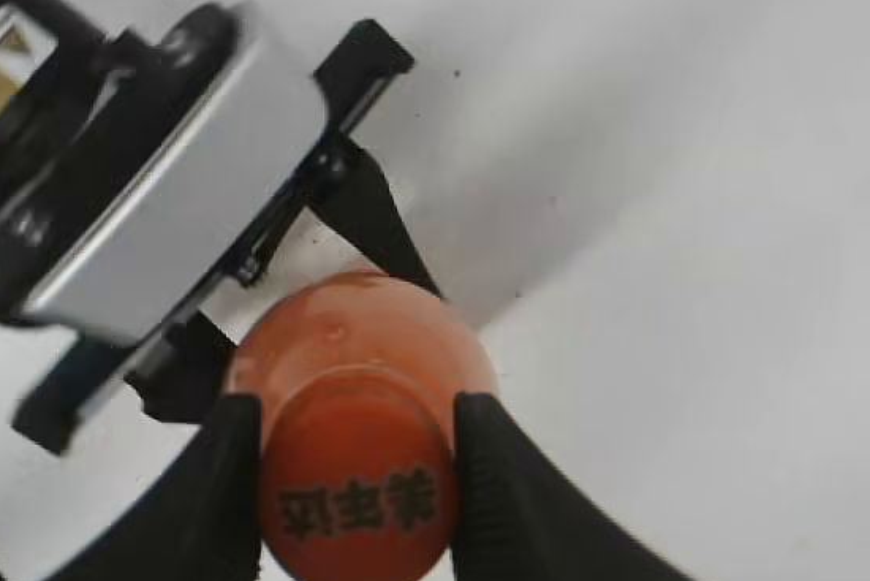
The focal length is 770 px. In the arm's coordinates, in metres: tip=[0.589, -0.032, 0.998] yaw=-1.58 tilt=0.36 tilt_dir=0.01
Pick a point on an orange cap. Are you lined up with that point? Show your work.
Orange cap: pixel (356, 496)
Where the gripper would land: (359, 457)
Offset right in the picture ~ -0.001 m
Offset up in the picture ~ 0.000 m
Picture right, in the arm's axes = (cos(yaw), sin(yaw)) = (cos(-1.58), sin(-1.58)) = (-0.009, -1.000)
Picture up, in the arm's axes = (-sin(yaw), cos(yaw)) = (1.000, -0.009)
Move = offset right * picture right + offset up * picture up = -0.001 * (-0.009, -1.000) + 0.000 * (1.000, -0.009) = (0.000, 0.001) m
New position = tip + move = (0.589, -0.032) + (0.000, 0.001) = (0.589, -0.031) m
Distance to move = sqrt(0.000**2 + 0.001**2) = 0.001 m
Lined up (within 0.02 m)? 0.001 < 0.02, so yes
